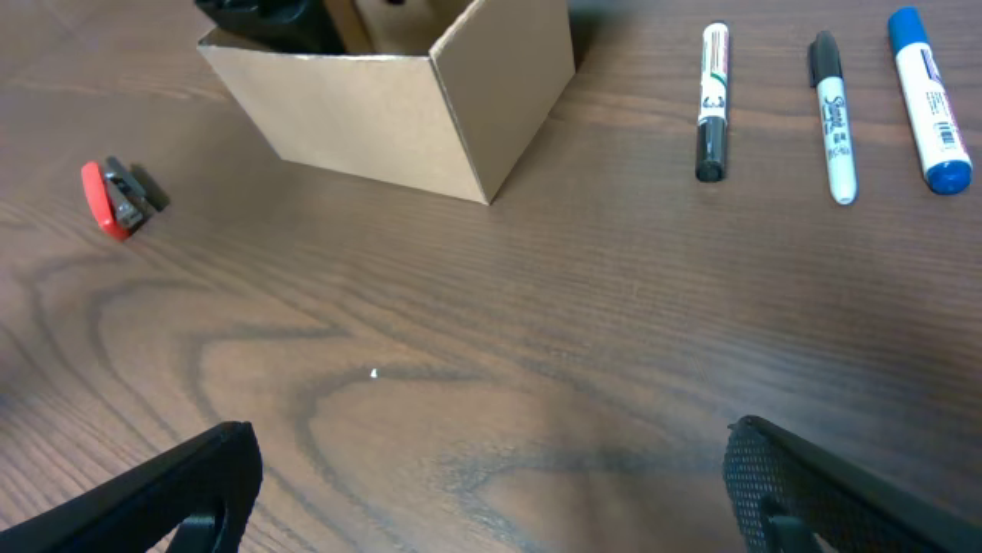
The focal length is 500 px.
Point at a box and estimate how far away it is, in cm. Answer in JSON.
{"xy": [421, 120], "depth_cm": 25.9}
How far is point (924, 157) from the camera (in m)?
0.228
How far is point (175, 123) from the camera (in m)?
0.480
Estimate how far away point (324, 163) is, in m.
0.358
